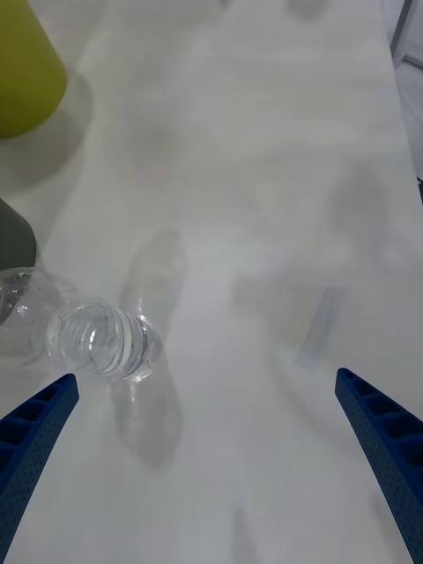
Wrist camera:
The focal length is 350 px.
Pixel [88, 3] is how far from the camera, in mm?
533 mm
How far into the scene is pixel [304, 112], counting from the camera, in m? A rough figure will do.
0.40 m
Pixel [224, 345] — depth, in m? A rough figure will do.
0.34 m
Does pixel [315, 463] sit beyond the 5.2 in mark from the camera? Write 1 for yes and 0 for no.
1
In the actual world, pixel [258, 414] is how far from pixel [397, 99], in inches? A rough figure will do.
15 in
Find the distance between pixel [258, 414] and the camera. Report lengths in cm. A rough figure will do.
32 cm
